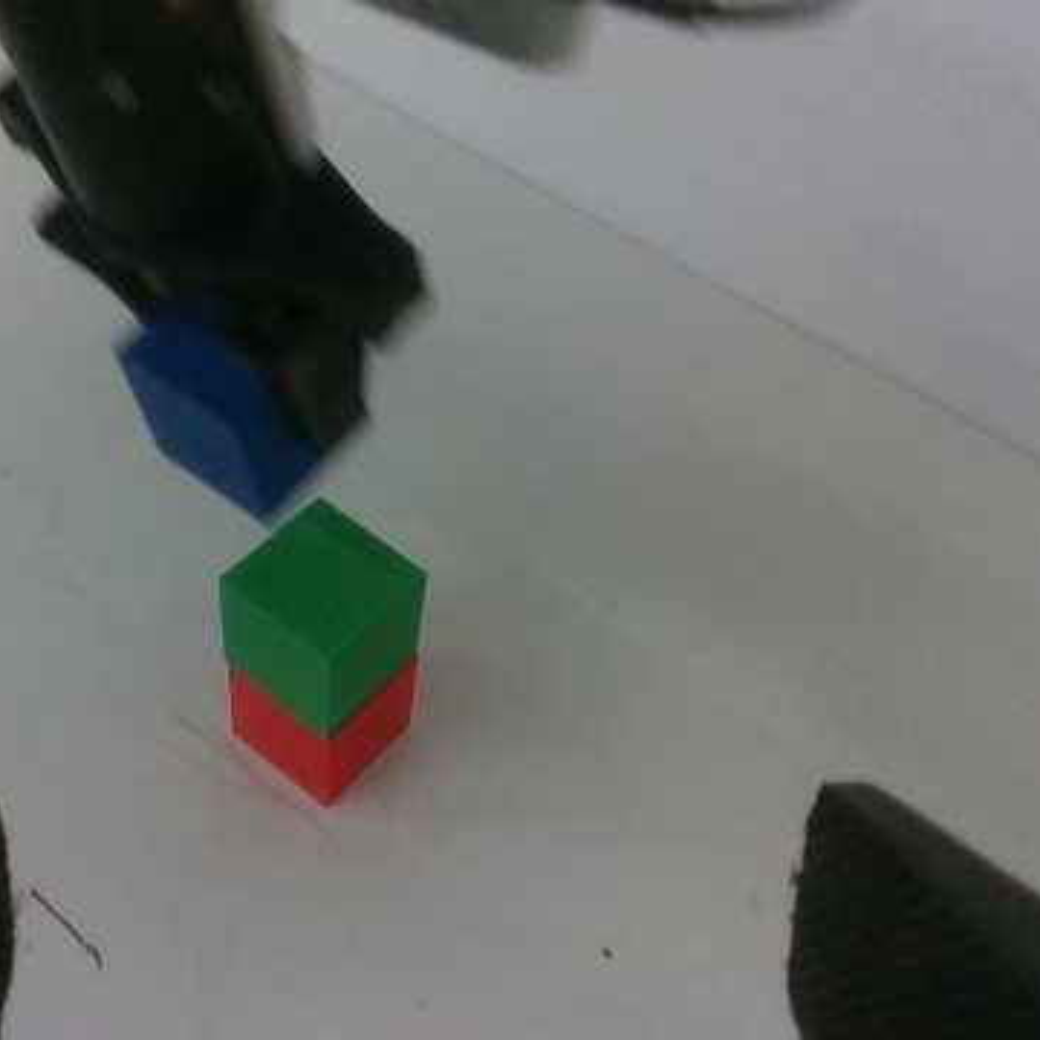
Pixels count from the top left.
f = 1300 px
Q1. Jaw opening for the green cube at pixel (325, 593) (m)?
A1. 0.066 meters.

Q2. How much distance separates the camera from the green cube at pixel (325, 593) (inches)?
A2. 17.0 inches.

